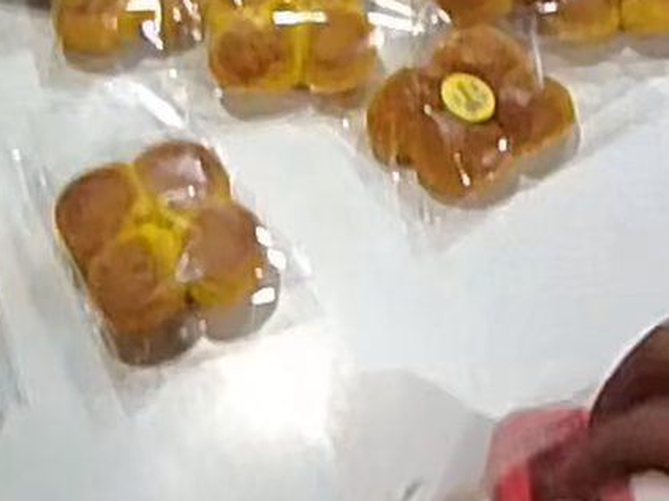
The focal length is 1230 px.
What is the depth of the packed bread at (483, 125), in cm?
81.2
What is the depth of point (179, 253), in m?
0.738
